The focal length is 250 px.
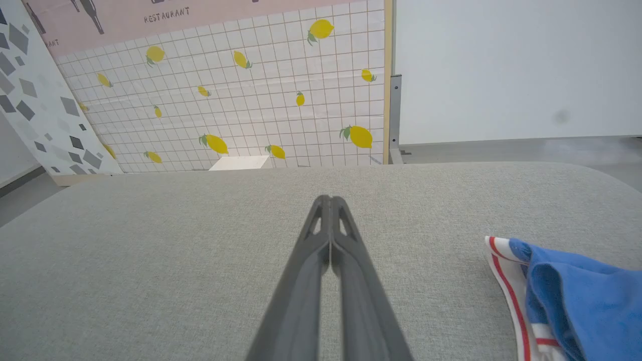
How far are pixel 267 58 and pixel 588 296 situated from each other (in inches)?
35.14

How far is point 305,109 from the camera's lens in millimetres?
896

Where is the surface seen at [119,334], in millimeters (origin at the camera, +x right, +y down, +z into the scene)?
(-188, 144, 221)

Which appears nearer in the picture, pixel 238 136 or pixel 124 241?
pixel 124 241

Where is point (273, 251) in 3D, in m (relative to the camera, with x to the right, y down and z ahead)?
(-0.055, 0.082, 0.280)

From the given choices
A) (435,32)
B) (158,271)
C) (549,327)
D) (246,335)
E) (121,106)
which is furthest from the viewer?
(121,106)

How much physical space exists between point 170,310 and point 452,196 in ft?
1.148

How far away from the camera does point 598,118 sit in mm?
915

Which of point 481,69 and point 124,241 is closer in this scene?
point 124,241

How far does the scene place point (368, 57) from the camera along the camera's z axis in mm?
774

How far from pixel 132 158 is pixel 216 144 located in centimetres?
48.1

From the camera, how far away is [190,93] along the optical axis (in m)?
0.925

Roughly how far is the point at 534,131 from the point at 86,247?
4.536 ft

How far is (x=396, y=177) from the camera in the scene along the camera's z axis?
0.388 metres

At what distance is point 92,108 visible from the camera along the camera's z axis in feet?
3.360

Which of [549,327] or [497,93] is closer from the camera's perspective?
[549,327]

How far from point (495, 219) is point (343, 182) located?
0.668 feet

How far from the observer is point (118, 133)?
108.5 centimetres

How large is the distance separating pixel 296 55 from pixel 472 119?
73.5 centimetres

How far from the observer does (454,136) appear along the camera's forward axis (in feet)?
3.432

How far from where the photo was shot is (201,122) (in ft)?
3.243

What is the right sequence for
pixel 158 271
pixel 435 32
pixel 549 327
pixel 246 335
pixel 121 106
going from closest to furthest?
pixel 549 327
pixel 246 335
pixel 158 271
pixel 435 32
pixel 121 106

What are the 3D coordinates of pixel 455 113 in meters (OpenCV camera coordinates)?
(0.536, -0.267, 0.991)
